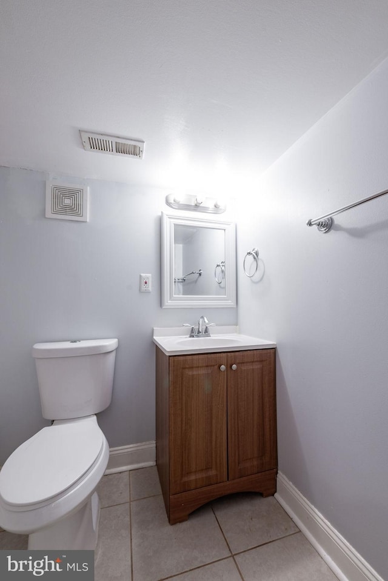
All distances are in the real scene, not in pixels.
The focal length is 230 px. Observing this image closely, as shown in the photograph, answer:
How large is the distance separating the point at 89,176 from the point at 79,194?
0.47 feet

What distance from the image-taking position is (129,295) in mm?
1616

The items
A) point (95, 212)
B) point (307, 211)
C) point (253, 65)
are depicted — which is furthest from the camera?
point (95, 212)

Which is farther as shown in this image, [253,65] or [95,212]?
[95,212]

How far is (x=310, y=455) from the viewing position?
110 centimetres

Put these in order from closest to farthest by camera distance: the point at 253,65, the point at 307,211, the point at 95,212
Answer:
the point at 253,65 → the point at 307,211 → the point at 95,212

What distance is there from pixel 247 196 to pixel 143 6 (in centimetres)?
121

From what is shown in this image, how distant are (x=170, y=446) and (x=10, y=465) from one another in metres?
0.65

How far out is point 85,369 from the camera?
4.36ft

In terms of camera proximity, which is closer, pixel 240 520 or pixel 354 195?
pixel 354 195

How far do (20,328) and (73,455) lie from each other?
852mm

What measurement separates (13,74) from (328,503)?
2143mm

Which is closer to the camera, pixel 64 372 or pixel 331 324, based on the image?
pixel 331 324

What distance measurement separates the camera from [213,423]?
3.97 ft

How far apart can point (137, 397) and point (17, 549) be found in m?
0.80

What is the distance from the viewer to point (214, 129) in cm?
117

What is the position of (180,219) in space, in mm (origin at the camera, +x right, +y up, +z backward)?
(-95, 524, -1716)

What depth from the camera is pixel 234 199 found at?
1918mm

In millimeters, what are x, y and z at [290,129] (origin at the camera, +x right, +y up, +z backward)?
(485, 805, -1175)

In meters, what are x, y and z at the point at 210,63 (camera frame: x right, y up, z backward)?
(0.06, 0.83, -0.86)

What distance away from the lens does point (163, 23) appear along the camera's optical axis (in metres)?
0.74

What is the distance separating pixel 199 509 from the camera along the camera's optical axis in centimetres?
123

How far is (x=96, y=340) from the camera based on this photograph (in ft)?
4.95
